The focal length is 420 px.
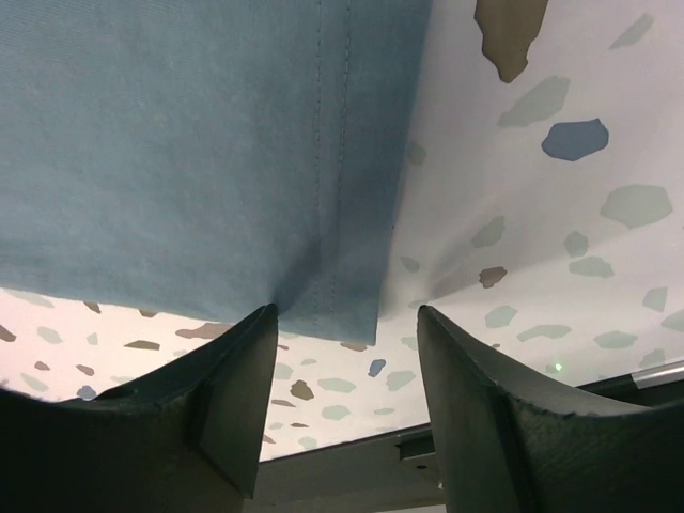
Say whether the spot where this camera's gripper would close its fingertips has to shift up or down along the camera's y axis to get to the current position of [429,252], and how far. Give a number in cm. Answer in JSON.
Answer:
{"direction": "up", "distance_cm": 2.1}

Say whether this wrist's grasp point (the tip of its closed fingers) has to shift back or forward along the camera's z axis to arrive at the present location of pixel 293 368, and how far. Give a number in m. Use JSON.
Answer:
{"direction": "forward", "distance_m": 0.051}

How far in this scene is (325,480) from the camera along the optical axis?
30.5 centimetres

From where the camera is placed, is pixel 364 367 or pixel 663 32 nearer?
pixel 663 32

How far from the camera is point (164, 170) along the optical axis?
4.85 inches

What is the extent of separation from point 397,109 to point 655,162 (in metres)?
0.070

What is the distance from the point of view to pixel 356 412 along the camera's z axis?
0.229 meters

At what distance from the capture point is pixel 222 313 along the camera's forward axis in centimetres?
17.0

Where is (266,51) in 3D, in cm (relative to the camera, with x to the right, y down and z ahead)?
(-1.9, -4.9, 9.7)

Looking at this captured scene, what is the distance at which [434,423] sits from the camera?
4.66 inches

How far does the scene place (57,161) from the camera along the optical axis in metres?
0.124

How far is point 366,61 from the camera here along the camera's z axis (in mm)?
97

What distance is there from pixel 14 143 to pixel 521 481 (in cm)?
15.2

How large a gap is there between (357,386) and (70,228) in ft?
0.459

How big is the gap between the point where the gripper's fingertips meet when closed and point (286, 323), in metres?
0.032

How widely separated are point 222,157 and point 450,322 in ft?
0.264

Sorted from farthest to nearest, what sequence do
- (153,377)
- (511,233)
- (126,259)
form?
1. (126,259)
2. (511,233)
3. (153,377)

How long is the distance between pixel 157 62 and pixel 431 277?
0.339 ft

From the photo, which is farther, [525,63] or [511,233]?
[511,233]

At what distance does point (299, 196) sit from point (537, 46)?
72 millimetres

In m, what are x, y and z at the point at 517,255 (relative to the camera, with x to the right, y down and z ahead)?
(0.055, -0.002, 0.137)

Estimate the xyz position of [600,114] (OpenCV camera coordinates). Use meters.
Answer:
(0.061, -0.036, 0.101)

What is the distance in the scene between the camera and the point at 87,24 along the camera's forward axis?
0.313 ft

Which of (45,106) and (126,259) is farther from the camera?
(126,259)

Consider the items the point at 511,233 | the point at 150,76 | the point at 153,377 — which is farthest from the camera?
the point at 511,233

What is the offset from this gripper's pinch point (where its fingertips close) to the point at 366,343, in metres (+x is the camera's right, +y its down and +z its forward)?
(0.008, 0.016, 0.028)

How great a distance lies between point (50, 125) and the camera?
0.115m
